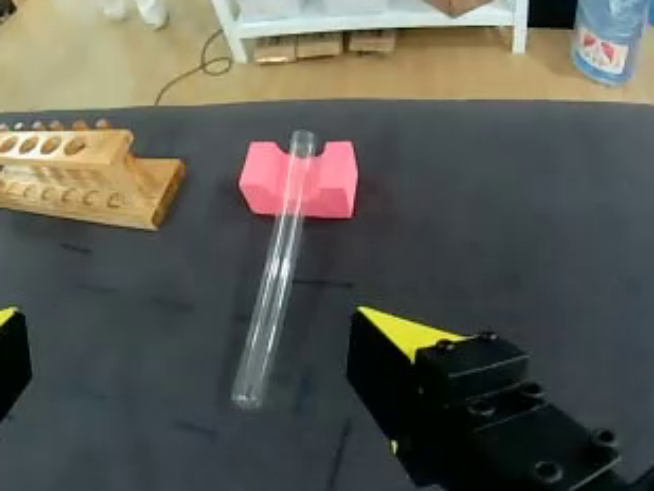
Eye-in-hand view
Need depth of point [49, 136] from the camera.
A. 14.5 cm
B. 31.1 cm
B. 31.1 cm

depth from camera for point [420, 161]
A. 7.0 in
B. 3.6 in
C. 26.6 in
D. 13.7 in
D. 13.7 in

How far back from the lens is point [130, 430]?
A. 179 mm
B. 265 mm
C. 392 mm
B. 265 mm

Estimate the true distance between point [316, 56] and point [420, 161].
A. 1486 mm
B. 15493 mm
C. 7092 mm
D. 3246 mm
A. 1486 mm

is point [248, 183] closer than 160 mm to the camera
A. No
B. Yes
A. No

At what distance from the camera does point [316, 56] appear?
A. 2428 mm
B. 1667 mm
B. 1667 mm

